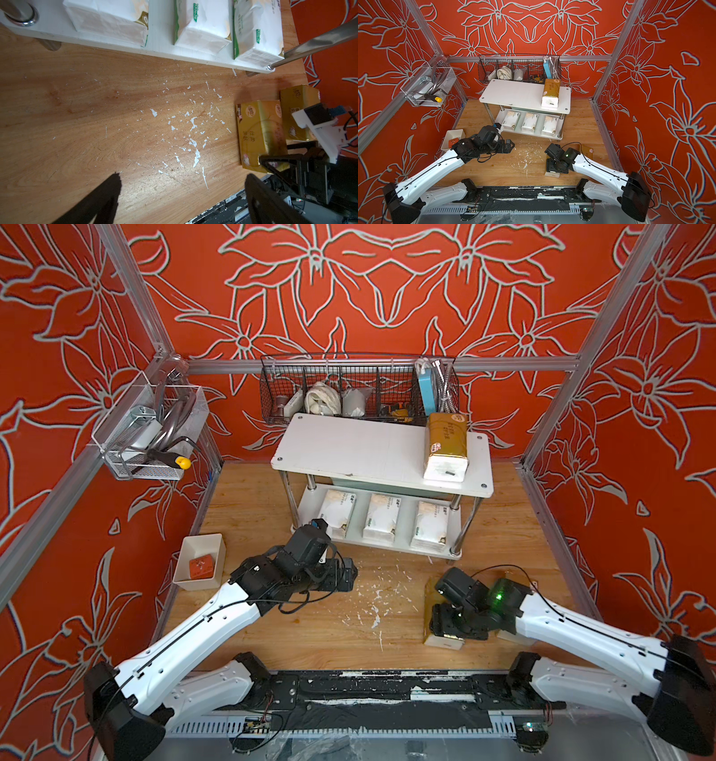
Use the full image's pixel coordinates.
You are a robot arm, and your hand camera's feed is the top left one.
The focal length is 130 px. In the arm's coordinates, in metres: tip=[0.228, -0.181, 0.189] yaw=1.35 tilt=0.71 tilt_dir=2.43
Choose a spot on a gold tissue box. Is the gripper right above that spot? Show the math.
Gold tissue box: pixel (260, 132)
Spot straight below the gripper: (148, 147)
Error right in the picture ≈ 0.240 m
Error up in the picture ≈ 0.026 m
Picture right, in the arm's axes = (cos(yaw), sin(yaw)) = (cos(1.35), sin(1.35)) = (0.219, 0.976)
Picture up, in the arm's axes = (-sin(yaw), cos(yaw)) = (-0.976, 0.219)
Move = error right × picture right + error up × picture up = 0.240 × (0.219, 0.976) + 0.026 × (-0.976, 0.219) = (0.027, 0.240) m
Target = tip + move = (0.228, -0.181) + (0.027, 0.240) = (0.255, 0.059) m
Length of the move = √(0.027² + 0.240²) = 0.242 m
Lined up (within 0.02 m)? 0.242 ≥ 0.02, so no
